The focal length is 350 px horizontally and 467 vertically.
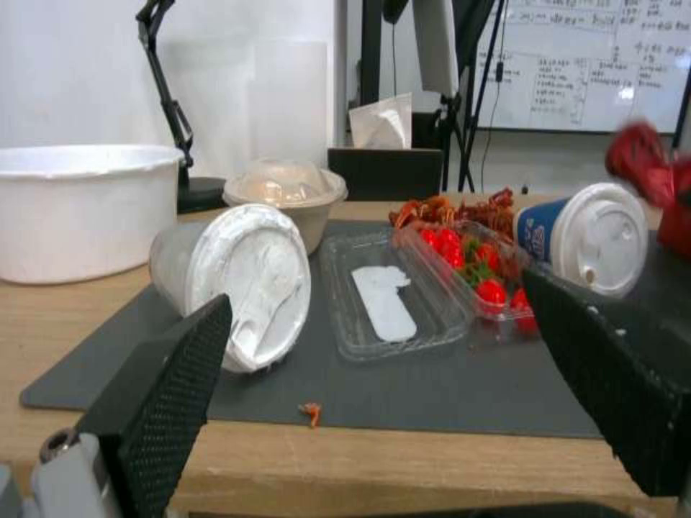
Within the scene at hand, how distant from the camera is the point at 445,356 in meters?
0.260

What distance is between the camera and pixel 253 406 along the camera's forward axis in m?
0.213

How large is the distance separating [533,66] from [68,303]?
8.871 ft

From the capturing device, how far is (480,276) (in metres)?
0.340

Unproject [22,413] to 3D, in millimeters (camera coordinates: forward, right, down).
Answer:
(213, -198, 70)

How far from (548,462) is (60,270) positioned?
436 mm

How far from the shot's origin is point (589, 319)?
0.280ft

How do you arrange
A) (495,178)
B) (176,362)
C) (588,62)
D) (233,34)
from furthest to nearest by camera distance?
1. (495,178)
2. (588,62)
3. (233,34)
4. (176,362)

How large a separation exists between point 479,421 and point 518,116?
261.9cm

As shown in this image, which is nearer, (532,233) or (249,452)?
(249,452)

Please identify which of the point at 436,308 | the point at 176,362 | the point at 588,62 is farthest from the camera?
the point at 588,62

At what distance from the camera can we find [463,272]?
0.341 meters

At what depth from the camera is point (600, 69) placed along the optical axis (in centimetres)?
232.3

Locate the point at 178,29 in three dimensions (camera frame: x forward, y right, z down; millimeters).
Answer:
(727, -348, -365)

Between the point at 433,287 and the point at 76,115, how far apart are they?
85.0 centimetres

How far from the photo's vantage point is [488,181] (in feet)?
9.067

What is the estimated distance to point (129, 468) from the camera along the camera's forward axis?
0.216 feet

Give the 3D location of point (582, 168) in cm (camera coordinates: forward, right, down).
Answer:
(273.0, 187.5, -55.0)

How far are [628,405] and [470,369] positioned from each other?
17.8 cm

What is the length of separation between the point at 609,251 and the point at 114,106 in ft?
2.975

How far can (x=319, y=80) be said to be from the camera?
2.305 feet

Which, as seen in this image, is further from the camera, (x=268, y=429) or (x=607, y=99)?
(x=607, y=99)

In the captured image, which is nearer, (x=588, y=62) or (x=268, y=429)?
(x=268, y=429)
